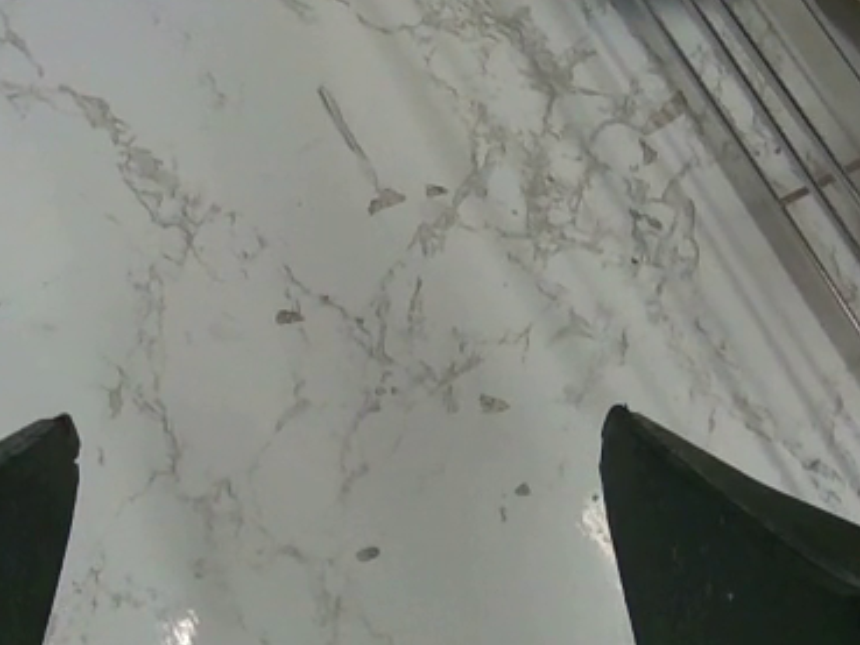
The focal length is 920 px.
Straight-line range from the fingertips to the dish rack located at (854, 173): 32.9 cm.
